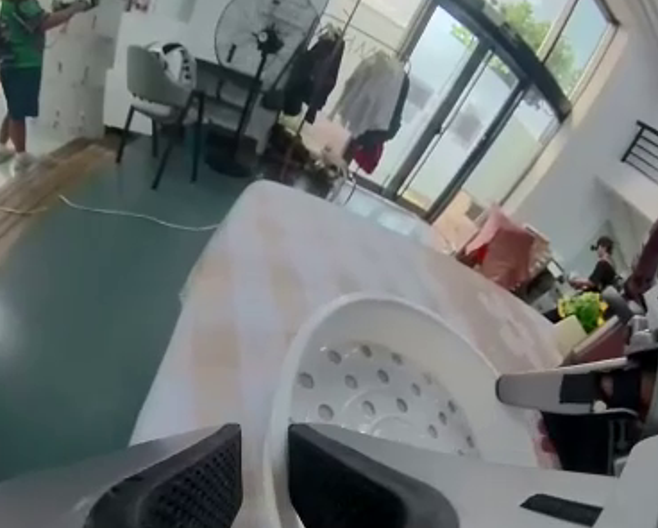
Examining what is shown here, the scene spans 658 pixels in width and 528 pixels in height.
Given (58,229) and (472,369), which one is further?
(58,229)

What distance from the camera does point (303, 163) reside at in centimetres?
272.1

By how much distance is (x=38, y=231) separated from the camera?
2.517 ft

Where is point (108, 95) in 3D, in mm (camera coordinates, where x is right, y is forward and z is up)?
(-1741, 1631, 1499)

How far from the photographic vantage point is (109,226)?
101.4 centimetres

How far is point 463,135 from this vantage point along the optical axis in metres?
3.348

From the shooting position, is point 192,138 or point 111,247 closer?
point 111,247

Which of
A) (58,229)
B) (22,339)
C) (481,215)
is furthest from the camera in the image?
(481,215)

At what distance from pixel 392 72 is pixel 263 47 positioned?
1.251 meters

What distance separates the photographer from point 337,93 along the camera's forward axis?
2.730 metres

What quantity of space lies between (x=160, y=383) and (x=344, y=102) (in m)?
3.083

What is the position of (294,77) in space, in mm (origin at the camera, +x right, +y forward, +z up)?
(-251, 2288, 1730)

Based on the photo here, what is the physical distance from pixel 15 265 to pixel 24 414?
612 millimetres

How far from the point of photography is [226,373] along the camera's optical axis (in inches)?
5.26

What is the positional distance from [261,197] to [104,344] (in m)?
0.812

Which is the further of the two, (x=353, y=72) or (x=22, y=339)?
(x=353, y=72)

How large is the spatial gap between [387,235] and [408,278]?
0.313 feet

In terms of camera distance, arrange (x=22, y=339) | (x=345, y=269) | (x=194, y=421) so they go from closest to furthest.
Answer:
(x=194, y=421), (x=345, y=269), (x=22, y=339)

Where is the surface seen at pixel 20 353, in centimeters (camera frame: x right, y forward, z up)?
(-92.1, 46.4, -25.5)

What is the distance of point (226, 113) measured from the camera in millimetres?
2310

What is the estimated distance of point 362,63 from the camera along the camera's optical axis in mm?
2466

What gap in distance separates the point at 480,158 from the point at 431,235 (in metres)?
1.271

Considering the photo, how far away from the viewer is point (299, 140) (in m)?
2.652
